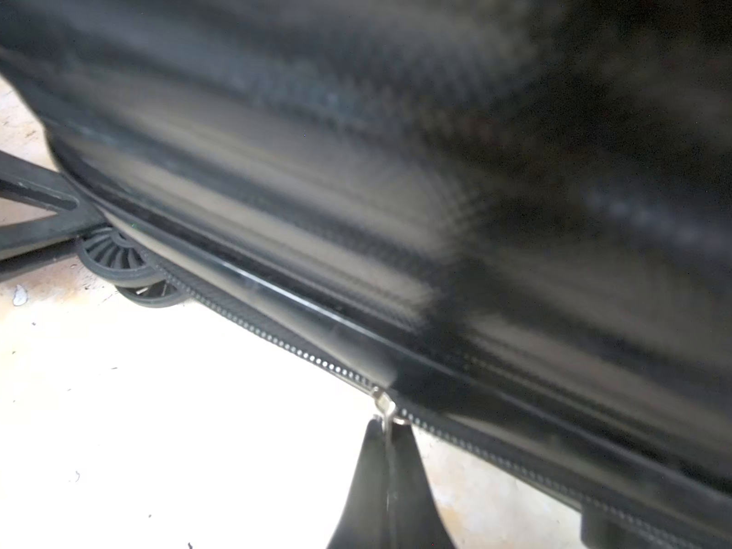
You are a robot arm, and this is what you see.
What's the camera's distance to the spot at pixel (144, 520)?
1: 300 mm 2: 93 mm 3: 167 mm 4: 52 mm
3
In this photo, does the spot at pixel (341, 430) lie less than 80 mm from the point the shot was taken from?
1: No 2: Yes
1
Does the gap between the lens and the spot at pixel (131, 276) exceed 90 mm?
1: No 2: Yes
2
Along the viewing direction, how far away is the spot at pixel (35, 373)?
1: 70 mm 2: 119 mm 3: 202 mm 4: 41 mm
3
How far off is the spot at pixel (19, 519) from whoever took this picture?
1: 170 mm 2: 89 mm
1
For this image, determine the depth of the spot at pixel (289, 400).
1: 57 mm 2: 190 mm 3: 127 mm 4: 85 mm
2
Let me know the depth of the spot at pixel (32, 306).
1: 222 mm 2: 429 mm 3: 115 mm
1
